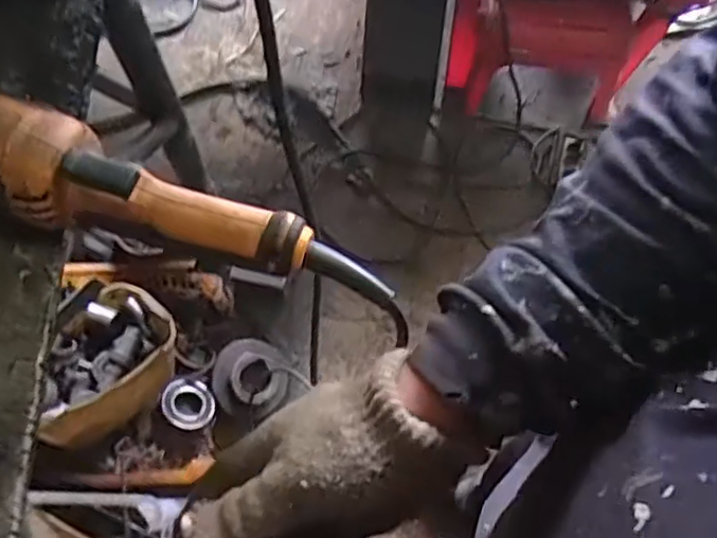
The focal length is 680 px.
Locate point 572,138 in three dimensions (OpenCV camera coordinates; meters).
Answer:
(0.443, -0.271, 1.418)

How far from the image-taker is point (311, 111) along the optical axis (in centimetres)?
141.4

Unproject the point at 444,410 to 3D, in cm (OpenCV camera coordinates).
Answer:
(3.8, 6.3, 30.3)

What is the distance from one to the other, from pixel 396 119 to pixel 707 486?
1234 millimetres

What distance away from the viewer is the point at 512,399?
0.311 meters

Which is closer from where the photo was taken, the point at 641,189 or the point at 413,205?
the point at 641,189

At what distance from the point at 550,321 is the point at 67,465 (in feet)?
3.164

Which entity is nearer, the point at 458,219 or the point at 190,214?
the point at 190,214

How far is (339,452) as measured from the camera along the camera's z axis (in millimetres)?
293

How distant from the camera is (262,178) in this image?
1350 millimetres

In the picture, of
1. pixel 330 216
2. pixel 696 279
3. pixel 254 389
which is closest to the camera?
pixel 696 279

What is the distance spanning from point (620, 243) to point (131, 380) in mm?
855

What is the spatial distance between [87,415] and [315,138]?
28.55 inches

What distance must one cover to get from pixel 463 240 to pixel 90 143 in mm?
1038

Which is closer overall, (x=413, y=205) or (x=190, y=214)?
(x=190, y=214)

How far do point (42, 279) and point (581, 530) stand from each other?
1.015ft

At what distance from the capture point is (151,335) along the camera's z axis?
108.4 centimetres

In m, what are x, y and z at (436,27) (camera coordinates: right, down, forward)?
(0.160, -0.493, 1.395)

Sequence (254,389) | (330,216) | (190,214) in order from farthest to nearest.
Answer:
(330,216) → (254,389) → (190,214)

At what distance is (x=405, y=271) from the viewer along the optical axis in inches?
52.95

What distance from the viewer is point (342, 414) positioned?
0.305 m

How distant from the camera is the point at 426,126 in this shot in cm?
142.0

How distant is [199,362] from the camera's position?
47.89 inches
